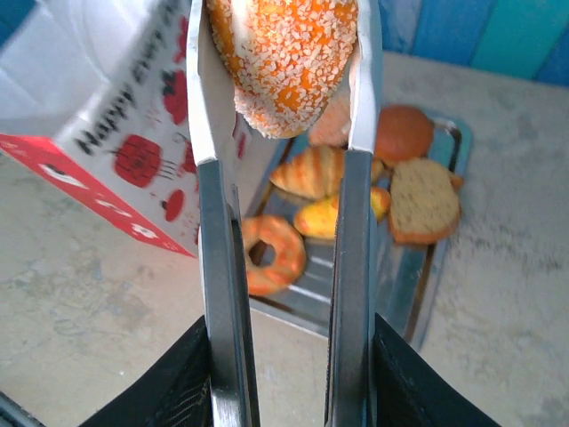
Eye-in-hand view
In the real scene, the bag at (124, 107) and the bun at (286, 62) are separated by 9 inches, point to point.
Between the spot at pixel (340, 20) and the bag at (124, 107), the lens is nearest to the spot at pixel (340, 20).
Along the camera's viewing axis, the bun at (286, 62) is 4 inches out.
